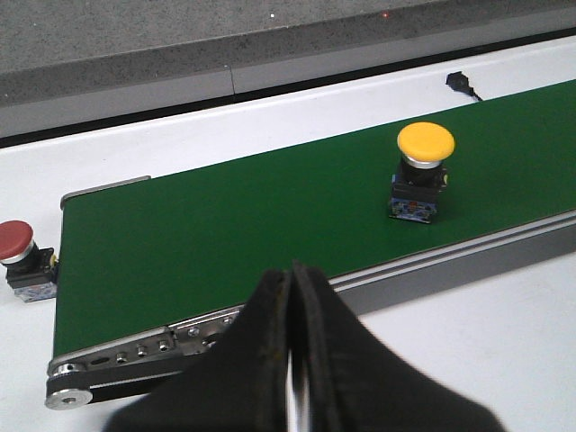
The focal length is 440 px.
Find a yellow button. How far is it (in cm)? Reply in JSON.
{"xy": [425, 141], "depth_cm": 30.7}
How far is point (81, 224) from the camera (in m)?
0.372
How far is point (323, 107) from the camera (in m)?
0.580
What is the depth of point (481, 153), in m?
0.407
